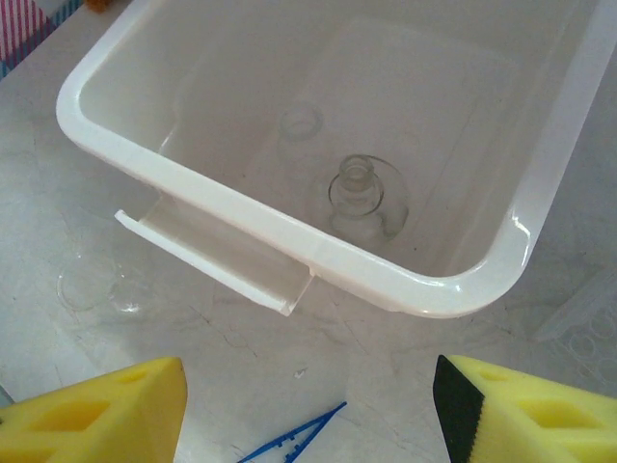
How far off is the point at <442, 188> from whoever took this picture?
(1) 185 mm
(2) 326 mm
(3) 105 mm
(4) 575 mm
2

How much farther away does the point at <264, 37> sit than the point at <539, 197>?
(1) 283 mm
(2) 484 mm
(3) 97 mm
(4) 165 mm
4

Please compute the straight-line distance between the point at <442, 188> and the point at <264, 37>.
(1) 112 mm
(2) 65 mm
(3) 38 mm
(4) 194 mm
4

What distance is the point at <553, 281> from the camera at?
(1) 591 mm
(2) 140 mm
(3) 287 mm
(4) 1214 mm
3

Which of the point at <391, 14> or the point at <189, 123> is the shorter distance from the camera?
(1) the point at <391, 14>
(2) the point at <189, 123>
2

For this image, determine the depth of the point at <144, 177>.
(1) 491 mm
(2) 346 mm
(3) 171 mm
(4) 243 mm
3

